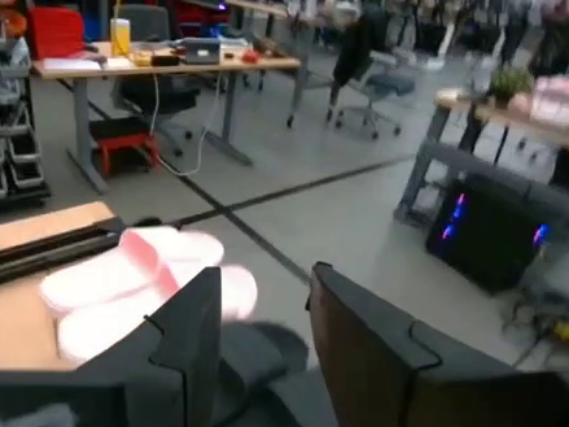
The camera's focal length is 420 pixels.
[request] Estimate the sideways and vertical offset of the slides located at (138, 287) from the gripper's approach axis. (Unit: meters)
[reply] 0.119 m left, then 0.218 m down
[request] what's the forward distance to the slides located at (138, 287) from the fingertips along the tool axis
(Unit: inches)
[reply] 14.3 in
